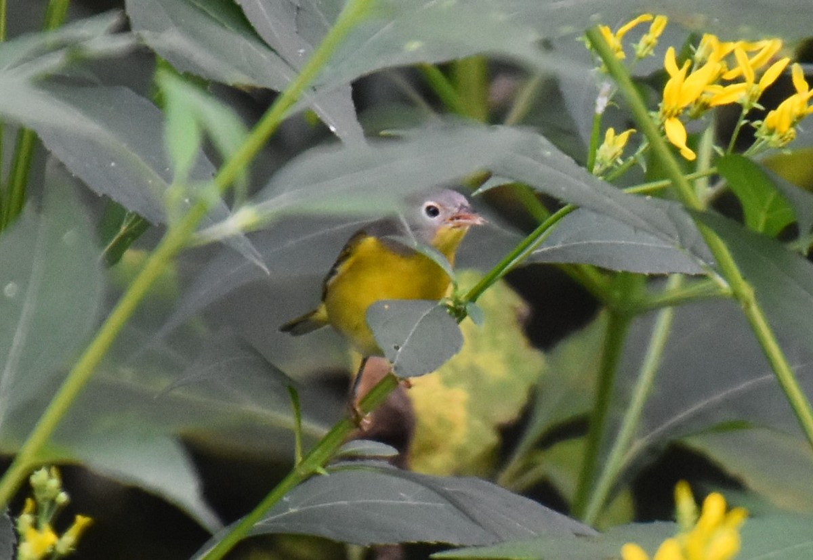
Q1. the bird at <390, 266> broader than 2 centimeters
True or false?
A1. True.

